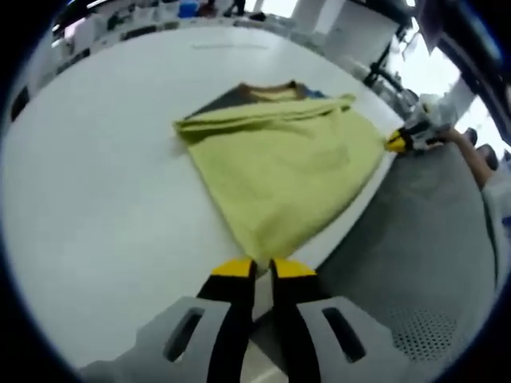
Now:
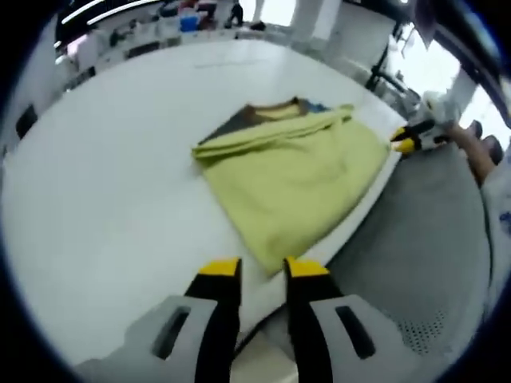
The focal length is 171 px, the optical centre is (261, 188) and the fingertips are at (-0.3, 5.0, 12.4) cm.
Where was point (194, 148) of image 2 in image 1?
[179, 121]
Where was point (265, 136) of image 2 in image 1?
[260, 115]
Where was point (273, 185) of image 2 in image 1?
[267, 167]
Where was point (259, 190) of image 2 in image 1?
[250, 171]
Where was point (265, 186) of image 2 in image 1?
[257, 168]
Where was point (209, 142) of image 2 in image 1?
[197, 116]
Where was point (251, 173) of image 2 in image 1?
[243, 152]
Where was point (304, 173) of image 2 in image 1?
[301, 157]
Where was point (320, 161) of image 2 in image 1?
[318, 147]
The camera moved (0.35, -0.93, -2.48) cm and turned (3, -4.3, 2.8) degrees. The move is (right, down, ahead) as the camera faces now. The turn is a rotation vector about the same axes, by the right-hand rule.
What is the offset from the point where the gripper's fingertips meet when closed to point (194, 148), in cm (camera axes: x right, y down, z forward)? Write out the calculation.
Match in image 1: (179, 121)
Lens distortion: too large to triangulate
Depth by eye: about 18.1 cm
Right of the camera: about -7.7 cm
Down from the camera: about -4.6 cm
From the fingertips = (right, down, depth) - fingertips = (-7.7, -4.6, 18.1) - (-0.3, 5.0, 12.4) = (-7.4, -9.6, 5.7) cm
Is that point where the fingertips would close? no
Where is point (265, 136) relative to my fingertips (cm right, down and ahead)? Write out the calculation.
Match in image 1: (260, 115)
Lens distortion: too large to triangulate
Depth by eye: about 22.3 cm
Right of the camera = (x - centre x) * depth / focal length = (265 - 261) * 22.3 / 171 = 0.5 cm
Down from the camera = (y - centre y) * depth / focal length = (136 - 188) * 22.3 / 171 = -6.8 cm
From the fingertips = (right, down, depth) - fingertips = (0.5, -6.8, 22.3) - (-0.3, 5.0, 12.4) = (0.8, -11.8, 9.9) cm
Is that point where the fingertips would close? no
